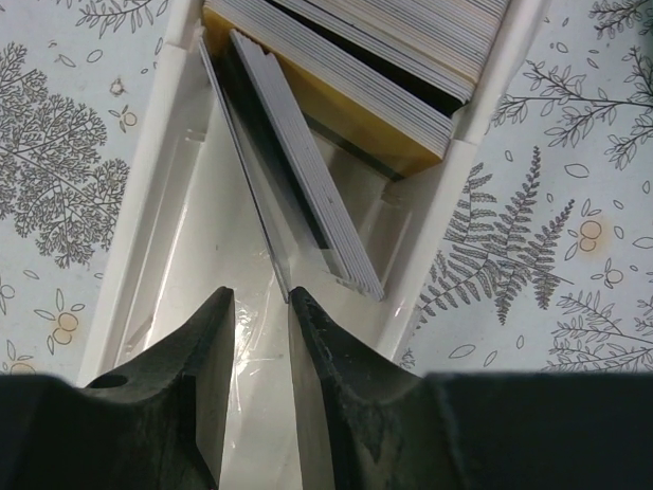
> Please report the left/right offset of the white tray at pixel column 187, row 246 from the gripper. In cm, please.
left by 3.2
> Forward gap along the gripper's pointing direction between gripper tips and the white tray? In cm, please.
4.7
